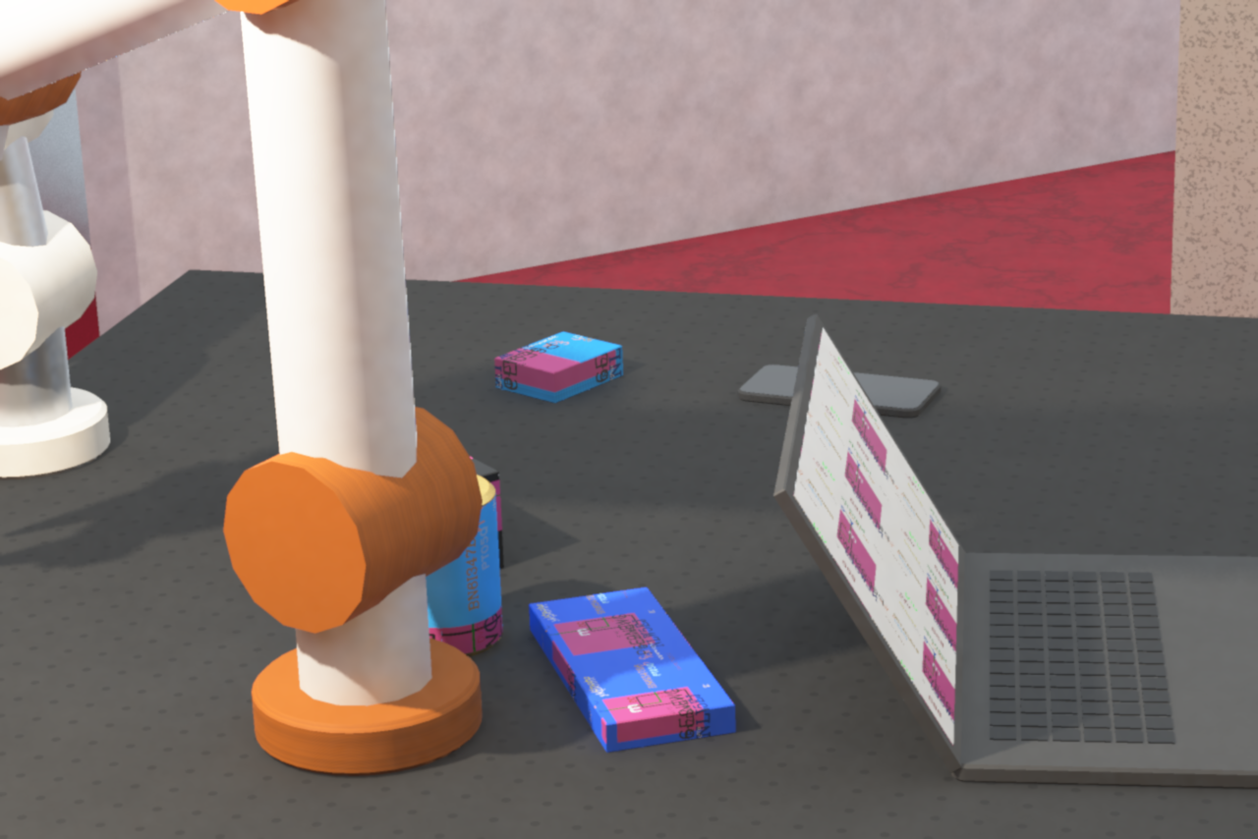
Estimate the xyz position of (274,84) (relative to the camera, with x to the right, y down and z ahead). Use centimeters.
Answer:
(-20.3, -19.2, 165.2)

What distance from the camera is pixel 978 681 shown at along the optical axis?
1.833 m

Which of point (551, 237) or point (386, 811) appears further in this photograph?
point (551, 237)

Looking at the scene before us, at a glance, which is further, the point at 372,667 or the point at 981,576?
the point at 981,576

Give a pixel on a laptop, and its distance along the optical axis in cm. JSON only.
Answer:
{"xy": [1020, 622], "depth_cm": 191.5}

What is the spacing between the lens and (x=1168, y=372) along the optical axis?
2.416 meters

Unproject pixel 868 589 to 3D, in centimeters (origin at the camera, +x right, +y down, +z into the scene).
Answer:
(14.4, 10.3, 173.2)

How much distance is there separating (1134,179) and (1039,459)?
10.817ft

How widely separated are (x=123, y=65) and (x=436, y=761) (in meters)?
2.981

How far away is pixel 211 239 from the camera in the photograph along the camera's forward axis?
186.24 inches

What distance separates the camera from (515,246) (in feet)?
16.404

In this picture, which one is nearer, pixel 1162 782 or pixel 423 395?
pixel 1162 782

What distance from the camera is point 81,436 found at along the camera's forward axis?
7.478ft

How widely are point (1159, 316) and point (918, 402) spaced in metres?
0.328

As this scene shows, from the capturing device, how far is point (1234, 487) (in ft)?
7.104

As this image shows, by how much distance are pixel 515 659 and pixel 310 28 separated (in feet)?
1.595

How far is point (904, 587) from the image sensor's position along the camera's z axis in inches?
71.61

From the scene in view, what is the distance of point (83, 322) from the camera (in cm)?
421.4
